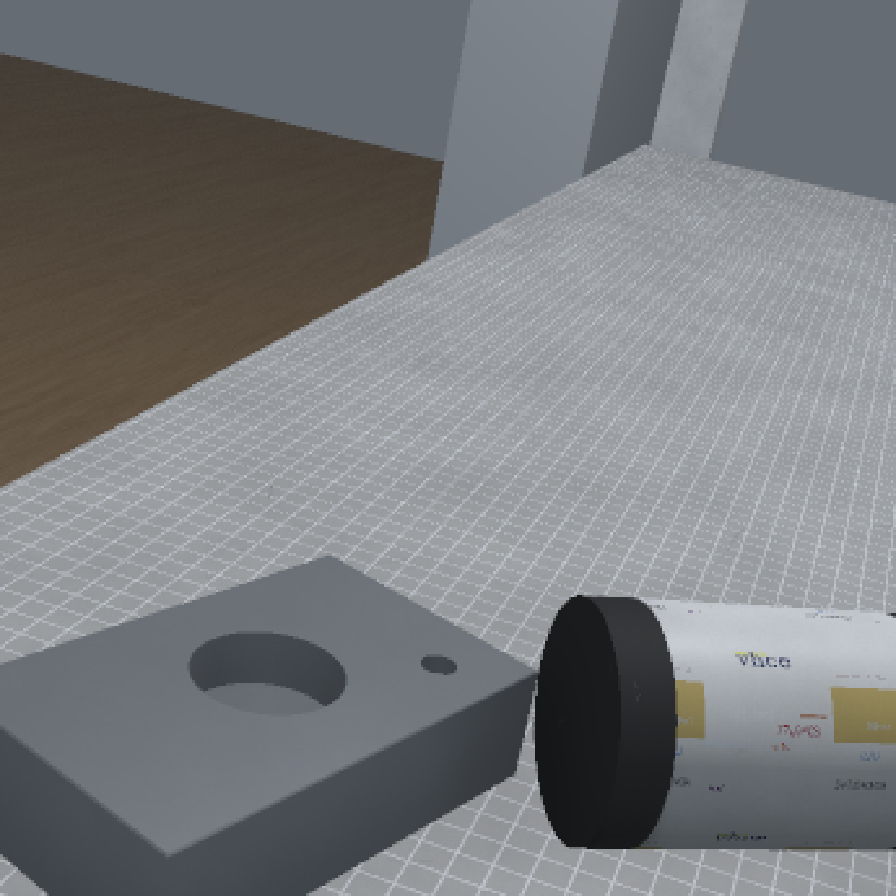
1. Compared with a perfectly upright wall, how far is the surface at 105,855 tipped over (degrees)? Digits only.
0
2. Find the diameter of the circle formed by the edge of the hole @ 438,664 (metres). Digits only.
0.010
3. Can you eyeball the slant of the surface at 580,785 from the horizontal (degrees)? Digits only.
90
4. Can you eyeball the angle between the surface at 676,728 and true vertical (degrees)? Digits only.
31
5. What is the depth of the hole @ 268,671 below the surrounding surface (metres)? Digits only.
0.016
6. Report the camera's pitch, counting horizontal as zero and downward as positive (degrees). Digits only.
21
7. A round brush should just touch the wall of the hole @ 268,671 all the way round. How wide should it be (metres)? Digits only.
0.041
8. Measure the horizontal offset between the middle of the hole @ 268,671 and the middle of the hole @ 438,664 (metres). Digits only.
0.048
